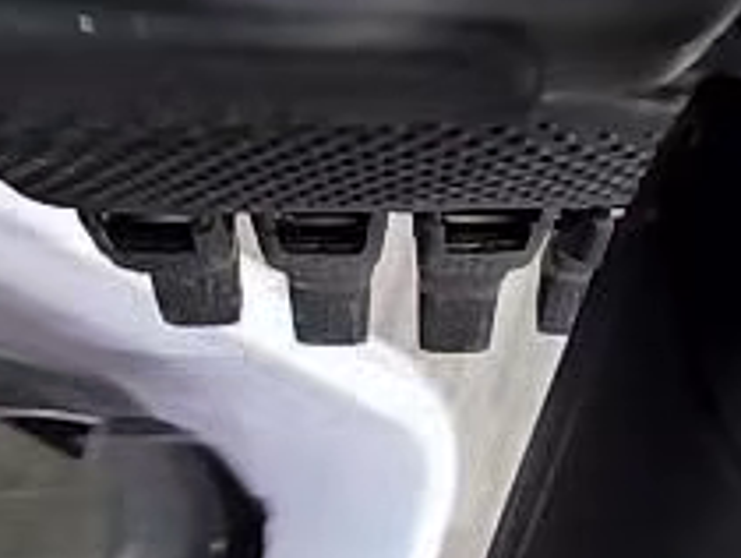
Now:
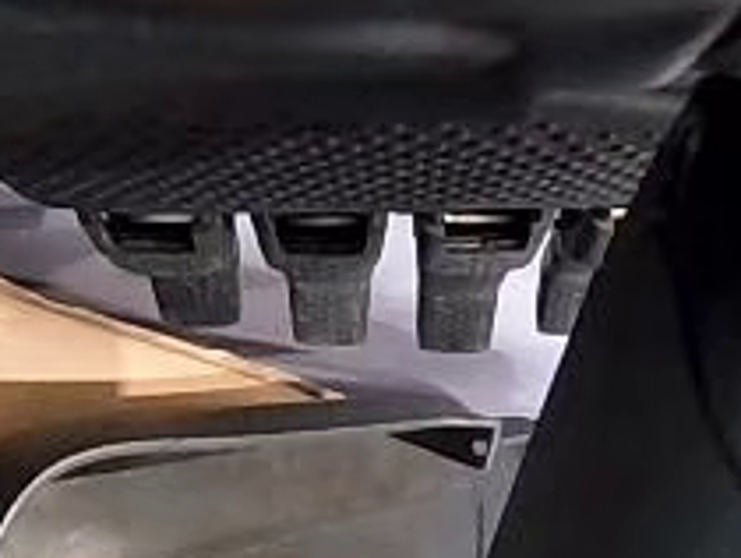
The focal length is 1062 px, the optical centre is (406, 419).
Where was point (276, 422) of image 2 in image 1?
out of view
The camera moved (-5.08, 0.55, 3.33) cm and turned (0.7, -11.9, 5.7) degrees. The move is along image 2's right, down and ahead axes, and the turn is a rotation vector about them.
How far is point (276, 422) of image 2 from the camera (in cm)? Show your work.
Match in image 1: out of view, so can't triangulate
Depth ≈ 30.1 cm
